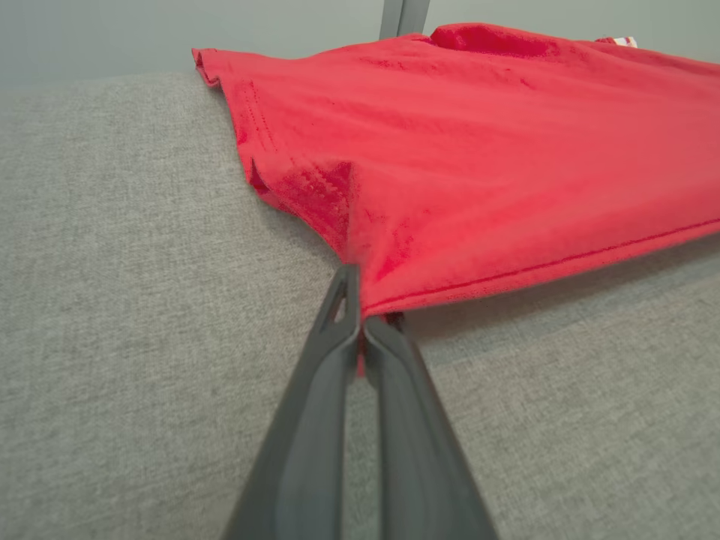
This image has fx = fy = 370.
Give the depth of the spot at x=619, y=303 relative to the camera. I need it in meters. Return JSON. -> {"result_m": 0.136}
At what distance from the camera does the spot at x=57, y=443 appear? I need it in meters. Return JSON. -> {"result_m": 0.087}
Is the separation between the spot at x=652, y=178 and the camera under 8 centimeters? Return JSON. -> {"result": false}
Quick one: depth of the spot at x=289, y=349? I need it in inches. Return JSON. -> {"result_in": 4.3}
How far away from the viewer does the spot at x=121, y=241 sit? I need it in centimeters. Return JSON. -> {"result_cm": 12.4}
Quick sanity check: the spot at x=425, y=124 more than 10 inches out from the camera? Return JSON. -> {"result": false}
